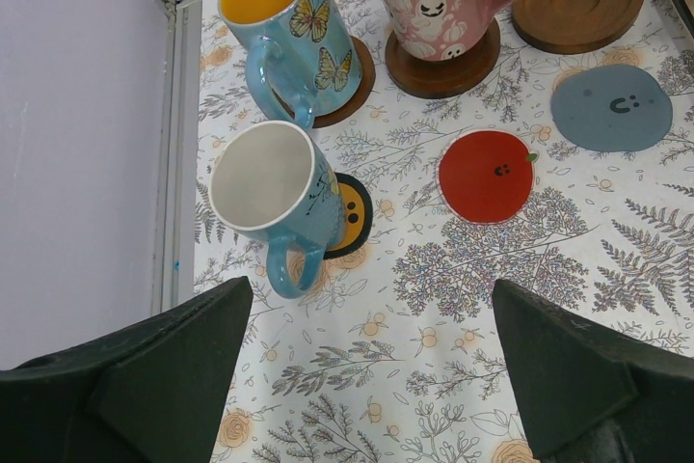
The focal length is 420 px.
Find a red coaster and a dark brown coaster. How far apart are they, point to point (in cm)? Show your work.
Red coaster: at (487, 176), depth ≈ 34.7 cm
Dark brown coaster: at (441, 76), depth ≈ 38.0 cm
Difference in the image plane ≈ 10.2 cm
Depth difference = 38.0 - 34.7 = 3.3 cm
Total distance = sqrt(difference in the image plane^2 + depth difference^2) = sqrt(10.2^2 + 3.3^2) = 10.7 cm
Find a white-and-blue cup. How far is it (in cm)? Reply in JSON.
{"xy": [275, 188], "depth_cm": 33.0}
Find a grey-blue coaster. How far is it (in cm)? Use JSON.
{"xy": [612, 107], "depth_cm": 33.6}
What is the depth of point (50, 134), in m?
0.39
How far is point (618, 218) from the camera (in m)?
0.31
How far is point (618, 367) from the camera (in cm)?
7.3
